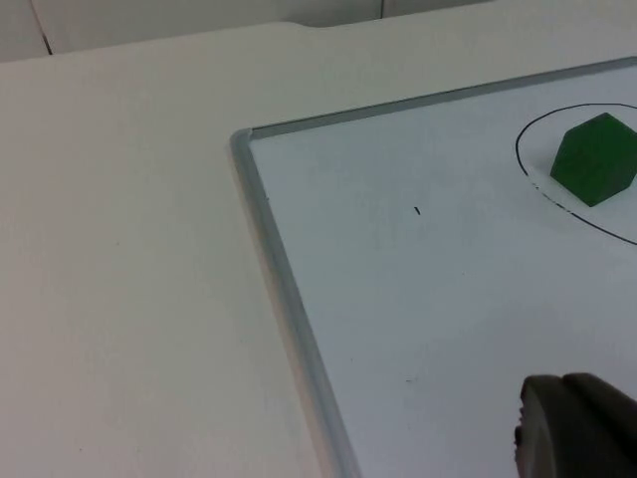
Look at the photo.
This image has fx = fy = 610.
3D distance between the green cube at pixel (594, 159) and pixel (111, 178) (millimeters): 418
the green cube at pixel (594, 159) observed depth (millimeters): 507
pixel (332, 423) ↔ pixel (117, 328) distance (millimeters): 174
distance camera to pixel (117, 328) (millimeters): 451
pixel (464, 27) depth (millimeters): 739
